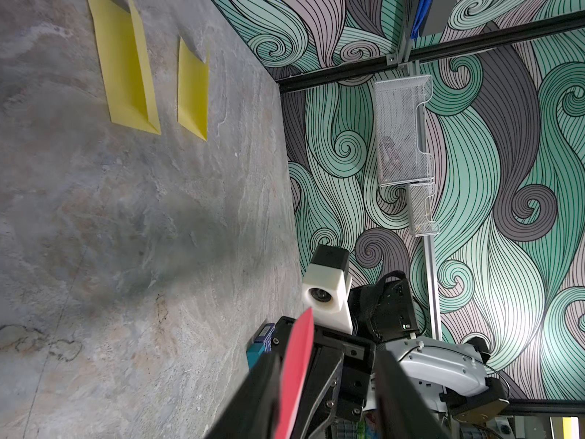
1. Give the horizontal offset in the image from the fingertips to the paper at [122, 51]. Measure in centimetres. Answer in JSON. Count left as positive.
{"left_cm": 21.7}
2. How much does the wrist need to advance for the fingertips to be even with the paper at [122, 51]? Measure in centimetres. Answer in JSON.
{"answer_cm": 24.9}
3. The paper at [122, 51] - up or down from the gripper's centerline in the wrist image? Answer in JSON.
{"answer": "up"}
